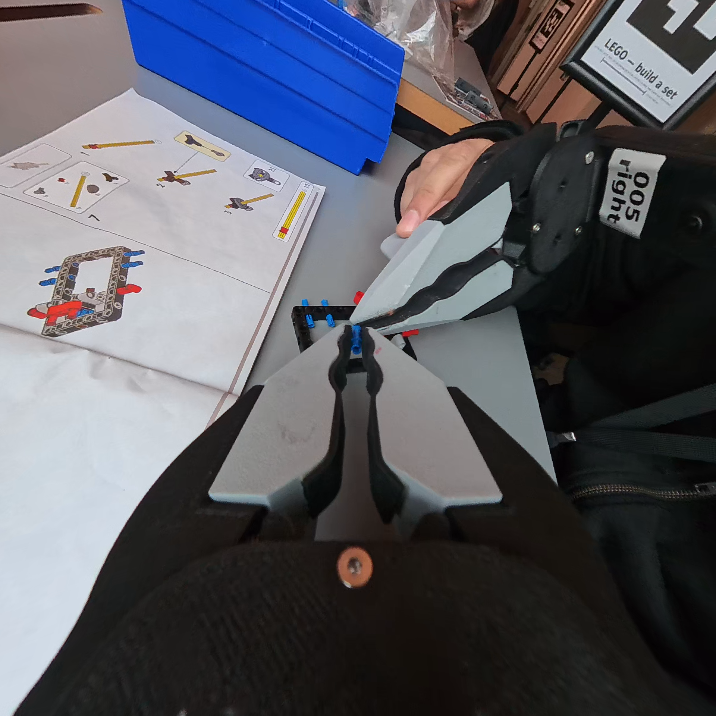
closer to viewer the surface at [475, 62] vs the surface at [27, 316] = The surface at [27, 316]
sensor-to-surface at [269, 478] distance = 6.8 centimeters
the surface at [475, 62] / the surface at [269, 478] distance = 140.8 centimeters
